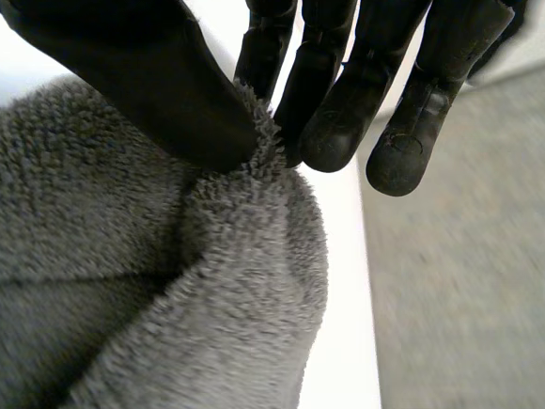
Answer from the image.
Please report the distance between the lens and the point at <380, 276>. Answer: Depth: 0.678 m.
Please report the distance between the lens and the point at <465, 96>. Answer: Depth: 0.774 m.
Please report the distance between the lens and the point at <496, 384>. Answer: Depth: 0.520 m.
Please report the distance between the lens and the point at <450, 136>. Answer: Depth: 0.745 m.
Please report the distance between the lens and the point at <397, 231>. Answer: Depth: 0.704 m.
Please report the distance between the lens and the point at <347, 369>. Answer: Depth: 0.507 m.
